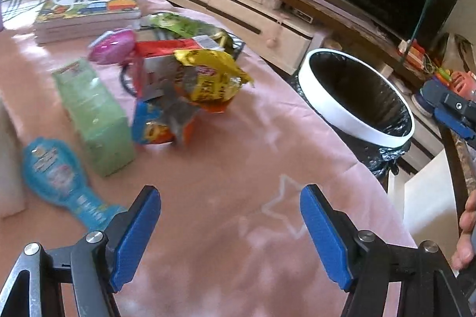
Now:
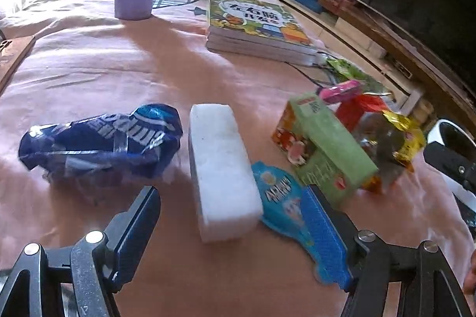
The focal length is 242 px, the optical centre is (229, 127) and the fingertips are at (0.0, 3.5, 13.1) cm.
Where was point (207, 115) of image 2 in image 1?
out of view
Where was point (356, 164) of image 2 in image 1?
[97, 118]
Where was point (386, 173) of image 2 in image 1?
[185, 119]
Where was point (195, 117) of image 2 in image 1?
out of view
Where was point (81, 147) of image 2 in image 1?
out of view
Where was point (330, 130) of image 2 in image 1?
[85, 89]
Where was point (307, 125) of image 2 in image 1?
[64, 91]
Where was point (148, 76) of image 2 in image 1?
out of view
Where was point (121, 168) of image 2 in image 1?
out of view
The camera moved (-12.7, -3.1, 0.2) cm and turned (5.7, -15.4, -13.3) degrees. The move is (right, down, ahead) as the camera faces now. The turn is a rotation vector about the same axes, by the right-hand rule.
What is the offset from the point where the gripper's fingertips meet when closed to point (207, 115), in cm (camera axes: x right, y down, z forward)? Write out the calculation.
Match in image 1: out of view, so can't triangulate
Depth ~ 15.0 cm
Right of the camera = (x - centre x) * depth / focal length = (207 - 229) * 15.0 / 242 = -1.4 cm
Down from the camera = (y - centre y) * depth / focal length = (115 - 127) * 15.0 / 242 = -0.7 cm
Offset = (right, down, depth) - fingertips = (-1.4, -0.7, 15.0) - (0.0, 3.5, 13.1) = (-1.4, -4.2, 1.9) cm
If I closed now, would that point be between the fingertips? no
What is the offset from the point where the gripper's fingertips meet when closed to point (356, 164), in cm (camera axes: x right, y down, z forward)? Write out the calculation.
Match in image 1: (97, 118)
Lens distortion: too large to triangulate
Depth ~ 15.1 cm
Right of the camera ~ 8.8 cm
Down from the camera ~ 2.6 cm
Offset = (right, down, depth) - fingertips = (8.8, 2.6, 15.1) - (0.0, 3.5, 13.1) = (8.8, -0.9, 2.0) cm
If I closed now, would that point be between the fingertips? no
